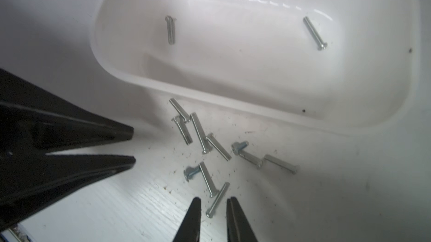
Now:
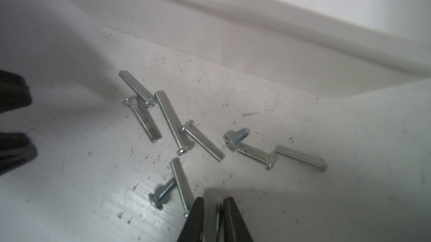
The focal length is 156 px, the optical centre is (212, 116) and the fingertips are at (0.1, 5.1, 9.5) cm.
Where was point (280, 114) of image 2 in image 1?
[270, 134]
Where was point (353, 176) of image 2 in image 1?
[316, 179]
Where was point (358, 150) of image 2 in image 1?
[321, 163]
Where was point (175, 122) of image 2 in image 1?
[202, 133]
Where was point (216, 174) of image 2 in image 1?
[225, 168]
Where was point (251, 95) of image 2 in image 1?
[251, 119]
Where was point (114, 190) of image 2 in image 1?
[162, 172]
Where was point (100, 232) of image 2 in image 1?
[153, 197]
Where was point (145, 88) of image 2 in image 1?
[184, 110]
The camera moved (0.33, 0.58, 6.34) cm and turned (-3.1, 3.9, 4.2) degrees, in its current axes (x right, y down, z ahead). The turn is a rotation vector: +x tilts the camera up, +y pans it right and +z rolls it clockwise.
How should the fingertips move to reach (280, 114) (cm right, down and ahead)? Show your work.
Same point in image 1: (270, 134)
Lens distortion: small
Corrected for the turn = (270, 134) rotated by (3.1, -3.9, -4.2) degrees = (259, 121)
Disparity in x = 259 - 280 = -21 px
Pixels from centre = 259 - 212 = 47 px
Depth = (focal length * move right - pixels from centre * move ahead) / disparity = (156 * 0.33 - 47 * 6.34) / (-21) = (51.48 - 297.98) / (-21) = -246.5 / (-21) = 11.7 cm
Right of the camera = (x - centre x) * depth / focal length = (280 - 212) * 11.7 / 156 = 5.1 cm
Down from the camera = (y - centre y) * depth / focal length = (114 - 116) * 11.7 / 156 = -0.1 cm
From the fingertips = (right, down, depth) - fingertips = (5.1, -0.1, 11.7) - (0.1, 5.1, 9.5) = (5.0, -5.2, 2.2) cm
Would closing now pinch that exact spot? no
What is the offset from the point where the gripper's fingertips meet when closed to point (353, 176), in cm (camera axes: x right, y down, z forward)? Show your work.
Same point in image 1: (316, 179)
Lens distortion: small
Corrected for the turn = (316, 179) rotated by (3.1, -3.9, -4.2) degrees = (303, 160)
Disparity in x = 303 - 353 = -50 px
Pixels from centre = 303 - 212 = 91 px
Depth = (focal length * move right - pixels from centre * move ahead) / disparity = (156 * 0.33 - 91 * 6.34) / (-50) = (51.48 - 576.94) / (-50) = -525.46 / (-50) = 10.5 cm
Right of the camera: about 9.6 cm
Down from the camera: about 3.8 cm
From the fingertips = (right, down, depth) - fingertips = (9.6, 3.8, 10.5) - (0.1, 5.1, 9.5) = (9.5, -1.3, 1.0) cm
Would closing now pinch that exact spot? no
